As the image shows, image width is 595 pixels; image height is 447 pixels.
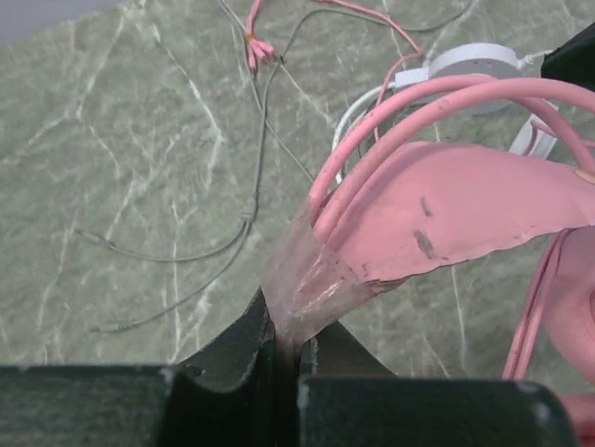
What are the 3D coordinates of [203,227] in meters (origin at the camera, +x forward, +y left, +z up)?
(0.481, 0.101, -0.005)

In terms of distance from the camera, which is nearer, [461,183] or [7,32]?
[461,183]

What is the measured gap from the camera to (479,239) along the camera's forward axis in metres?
0.104

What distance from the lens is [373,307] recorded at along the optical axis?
0.434 meters

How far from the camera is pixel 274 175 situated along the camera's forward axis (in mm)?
498

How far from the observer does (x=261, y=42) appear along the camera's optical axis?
0.556 metres

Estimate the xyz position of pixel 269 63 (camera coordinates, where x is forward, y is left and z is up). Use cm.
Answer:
(55.6, 3.4, 19.9)

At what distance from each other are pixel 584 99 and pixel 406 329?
1.089 feet

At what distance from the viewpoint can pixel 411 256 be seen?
10.3cm

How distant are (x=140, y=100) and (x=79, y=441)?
57.3 centimetres

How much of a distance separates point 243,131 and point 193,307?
210mm

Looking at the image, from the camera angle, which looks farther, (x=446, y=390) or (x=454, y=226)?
(x=454, y=226)

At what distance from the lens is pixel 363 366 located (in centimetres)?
8.0

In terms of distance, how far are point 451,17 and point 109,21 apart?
452 millimetres

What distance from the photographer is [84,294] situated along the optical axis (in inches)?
18.29

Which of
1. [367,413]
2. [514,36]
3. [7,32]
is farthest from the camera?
[7,32]

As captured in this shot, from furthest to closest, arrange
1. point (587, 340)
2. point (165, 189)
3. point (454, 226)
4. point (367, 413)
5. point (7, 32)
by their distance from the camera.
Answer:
point (7, 32) → point (165, 189) → point (587, 340) → point (454, 226) → point (367, 413)

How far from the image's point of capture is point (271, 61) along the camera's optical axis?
0.557 metres

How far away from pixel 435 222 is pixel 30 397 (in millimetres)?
93

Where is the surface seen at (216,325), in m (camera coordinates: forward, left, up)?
(0.441, 0.081, -0.102)

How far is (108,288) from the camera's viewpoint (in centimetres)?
46.5

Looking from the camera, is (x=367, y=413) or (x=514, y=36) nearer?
(x=367, y=413)

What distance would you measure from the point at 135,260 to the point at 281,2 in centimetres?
38.4
